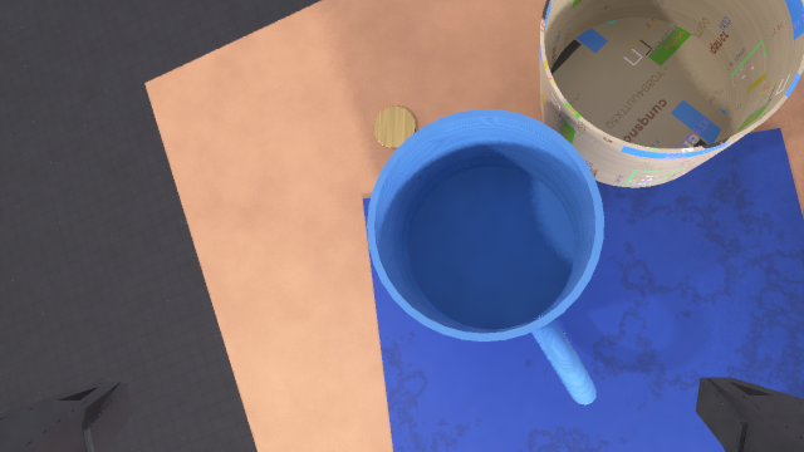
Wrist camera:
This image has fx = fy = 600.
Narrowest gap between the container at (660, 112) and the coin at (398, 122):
6.7 cm
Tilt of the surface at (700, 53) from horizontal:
1°
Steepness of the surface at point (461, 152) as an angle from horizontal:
90°
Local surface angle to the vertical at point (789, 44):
2°
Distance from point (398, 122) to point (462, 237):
7.4 cm
